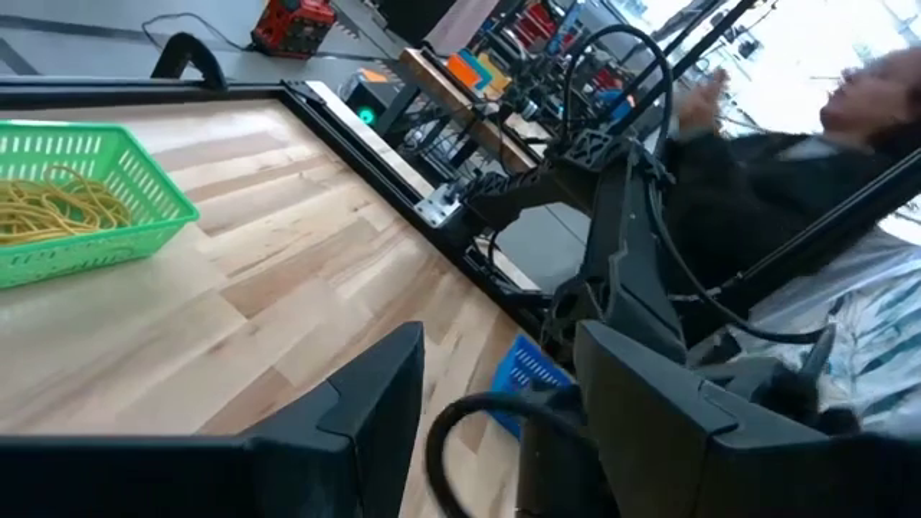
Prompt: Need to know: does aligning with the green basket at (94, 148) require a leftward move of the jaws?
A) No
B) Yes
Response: B

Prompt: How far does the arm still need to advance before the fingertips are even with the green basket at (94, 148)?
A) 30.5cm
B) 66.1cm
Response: A

